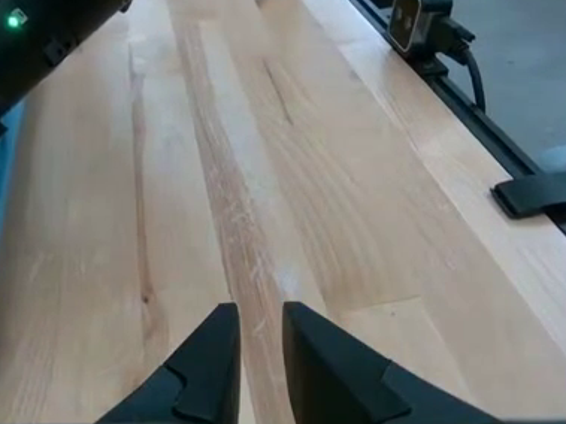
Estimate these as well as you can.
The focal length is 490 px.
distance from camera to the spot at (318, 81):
40.6cm
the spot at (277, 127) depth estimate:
35.9cm
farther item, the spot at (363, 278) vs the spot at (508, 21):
the spot at (508, 21)
